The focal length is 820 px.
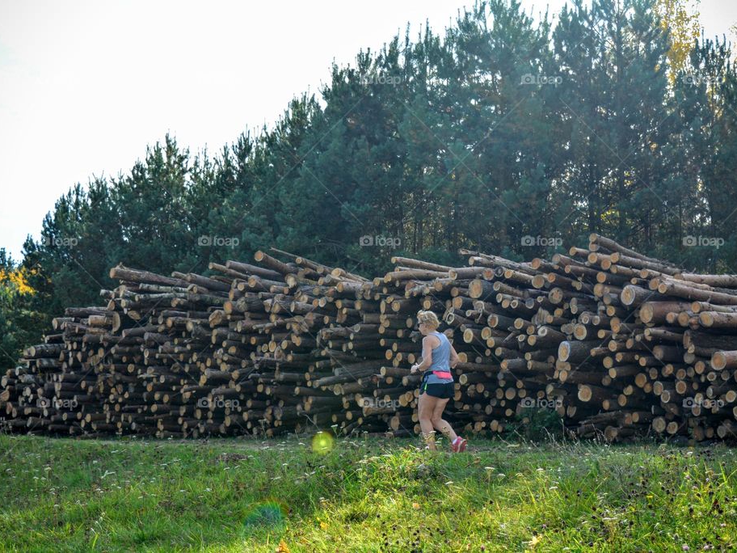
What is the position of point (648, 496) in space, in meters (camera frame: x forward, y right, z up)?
(5.90, 2.00, -1.57)

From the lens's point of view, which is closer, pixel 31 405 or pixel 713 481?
pixel 713 481

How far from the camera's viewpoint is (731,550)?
16.3 ft

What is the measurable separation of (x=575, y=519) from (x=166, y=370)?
11571mm

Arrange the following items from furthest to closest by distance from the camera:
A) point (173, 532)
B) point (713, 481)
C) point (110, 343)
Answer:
point (110, 343)
point (173, 532)
point (713, 481)

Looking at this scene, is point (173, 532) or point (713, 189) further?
point (713, 189)

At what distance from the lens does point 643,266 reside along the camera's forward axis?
37.0 ft

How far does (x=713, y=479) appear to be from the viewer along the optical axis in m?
6.16

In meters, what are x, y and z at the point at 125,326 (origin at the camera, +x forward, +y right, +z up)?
(17.19, -5.07, -1.04)

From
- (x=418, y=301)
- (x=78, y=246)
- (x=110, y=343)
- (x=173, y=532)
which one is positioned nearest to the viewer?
(x=173, y=532)

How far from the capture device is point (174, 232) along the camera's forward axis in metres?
28.4

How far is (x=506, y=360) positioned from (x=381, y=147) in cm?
1329

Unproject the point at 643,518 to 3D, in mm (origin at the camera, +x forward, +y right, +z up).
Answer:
(5669, 1890, -1662)

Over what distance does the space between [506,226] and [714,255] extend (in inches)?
202

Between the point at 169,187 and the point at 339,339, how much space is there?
1905 cm

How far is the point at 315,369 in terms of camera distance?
1403 centimetres

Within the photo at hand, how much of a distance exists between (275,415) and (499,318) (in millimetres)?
4841

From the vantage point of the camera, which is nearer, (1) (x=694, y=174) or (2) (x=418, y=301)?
(2) (x=418, y=301)

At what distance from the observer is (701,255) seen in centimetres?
2012

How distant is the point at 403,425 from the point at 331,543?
641cm

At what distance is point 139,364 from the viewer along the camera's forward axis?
1676 cm

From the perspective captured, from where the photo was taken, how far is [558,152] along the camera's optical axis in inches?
877

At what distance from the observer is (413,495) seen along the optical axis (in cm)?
723
